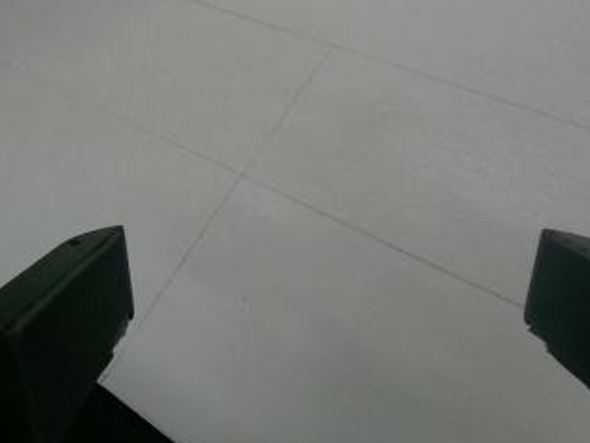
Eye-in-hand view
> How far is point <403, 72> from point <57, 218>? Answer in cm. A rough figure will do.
19 cm.
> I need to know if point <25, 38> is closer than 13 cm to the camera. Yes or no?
No.
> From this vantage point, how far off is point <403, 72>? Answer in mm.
214 mm.
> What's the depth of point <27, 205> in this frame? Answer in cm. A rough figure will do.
21 cm.
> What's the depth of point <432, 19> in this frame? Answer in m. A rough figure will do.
0.23 m.
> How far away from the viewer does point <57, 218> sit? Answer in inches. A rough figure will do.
8 in.
